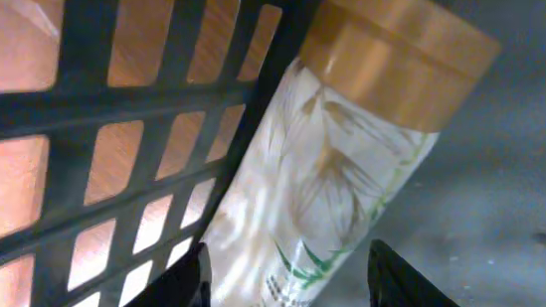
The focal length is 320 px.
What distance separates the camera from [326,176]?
8.8 centimetres

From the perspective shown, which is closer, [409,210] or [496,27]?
[496,27]

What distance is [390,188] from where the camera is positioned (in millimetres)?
89

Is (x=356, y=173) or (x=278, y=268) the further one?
(x=278, y=268)

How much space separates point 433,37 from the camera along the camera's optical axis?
70 millimetres

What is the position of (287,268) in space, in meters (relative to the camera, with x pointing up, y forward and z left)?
(-0.037, 0.105, -0.005)

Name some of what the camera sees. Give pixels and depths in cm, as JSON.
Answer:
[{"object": "gold cap", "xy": [400, 50], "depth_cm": 7.3}, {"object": "bottle", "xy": [331, 184], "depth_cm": 8.9}]

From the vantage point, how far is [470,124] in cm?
10.3

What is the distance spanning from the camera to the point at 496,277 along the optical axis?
114 mm

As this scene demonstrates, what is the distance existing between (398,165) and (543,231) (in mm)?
65

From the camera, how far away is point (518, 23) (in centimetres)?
8.9

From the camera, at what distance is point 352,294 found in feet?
0.48

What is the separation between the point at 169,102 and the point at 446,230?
10.6 cm

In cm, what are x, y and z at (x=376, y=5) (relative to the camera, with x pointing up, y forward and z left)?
(3.4, 7.2, -2.4)

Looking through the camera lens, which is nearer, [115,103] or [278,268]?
[115,103]

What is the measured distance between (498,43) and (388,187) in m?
0.06

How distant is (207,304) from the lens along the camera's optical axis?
85 mm
